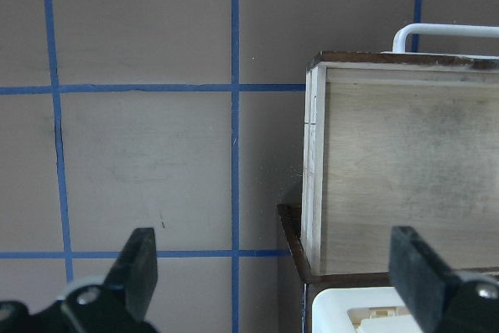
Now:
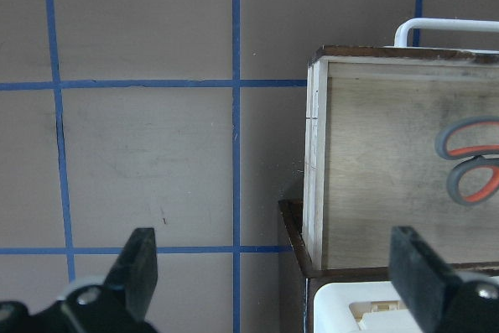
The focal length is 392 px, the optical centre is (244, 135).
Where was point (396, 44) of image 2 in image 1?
[394, 50]
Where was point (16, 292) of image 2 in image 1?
[14, 295]
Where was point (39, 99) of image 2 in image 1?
[38, 103]
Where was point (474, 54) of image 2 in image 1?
[472, 60]
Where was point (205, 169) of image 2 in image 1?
[204, 174]
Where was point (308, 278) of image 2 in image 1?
[306, 284]
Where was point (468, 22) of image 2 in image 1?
[466, 27]
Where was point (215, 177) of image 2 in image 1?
[213, 181]
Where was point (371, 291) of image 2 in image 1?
[370, 297]
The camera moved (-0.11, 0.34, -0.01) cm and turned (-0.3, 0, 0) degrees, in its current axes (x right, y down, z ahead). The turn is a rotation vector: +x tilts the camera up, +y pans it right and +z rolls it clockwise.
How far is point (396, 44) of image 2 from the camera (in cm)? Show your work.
Same point in image 1: (394, 50)
Lens distortion: small
Corrected for the turn = (394, 50) rotated by (0.3, 0, 0) degrees = (394, 48)
Shift in y = 48 − 44 = 4 px, too small to triangulate
Depth ≈ 38.7 cm
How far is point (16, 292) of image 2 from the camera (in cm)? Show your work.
Same point in image 1: (14, 295)
Lens distortion: small
Corrected for the turn = (14, 295) rotated by (0.3, 0, 0) degrees = (14, 293)
Shift in x = 14 − 16 = -2 px, too small to triangulate
Depth ≈ 56.5 cm
